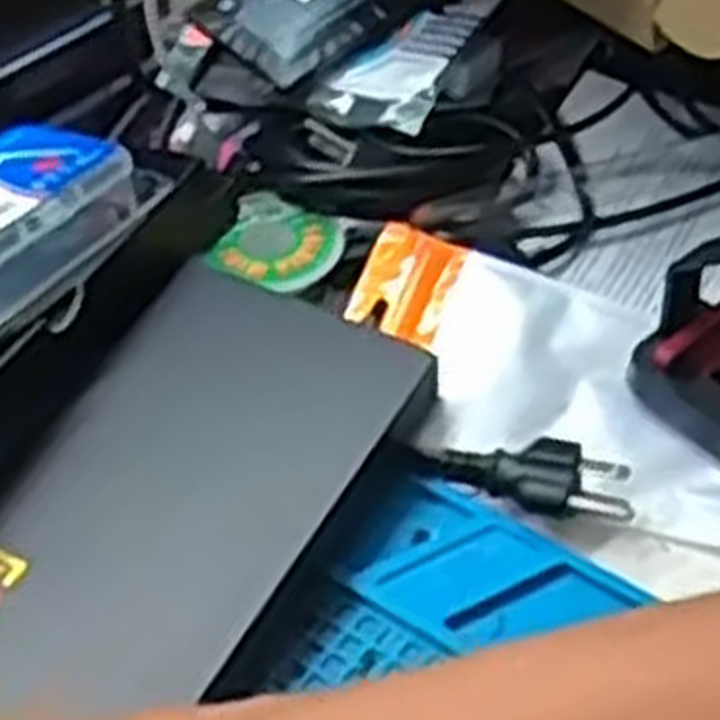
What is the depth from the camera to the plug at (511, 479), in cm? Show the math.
Edges: (417, 463), (628, 481)
Actual size across the view ≈ 6.8 cm
Size in pixels = sqrt((628 - 417)^2 + (481 - 463)^2) = 212 px
Focal length ≈ 1550 px
Distance = focal length * actual size / size in pixels = 1550 * 6.8 / 212 = 49.7 cm
